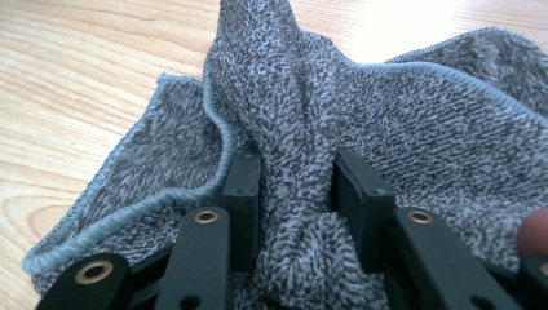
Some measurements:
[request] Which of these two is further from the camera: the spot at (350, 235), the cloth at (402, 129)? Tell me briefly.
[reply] The cloth at (402, 129) is the more distant one.
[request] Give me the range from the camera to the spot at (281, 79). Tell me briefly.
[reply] Somewhere near 0.097 meters.
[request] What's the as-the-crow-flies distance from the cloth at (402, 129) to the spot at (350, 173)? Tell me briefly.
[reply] Just about 0.039 meters.
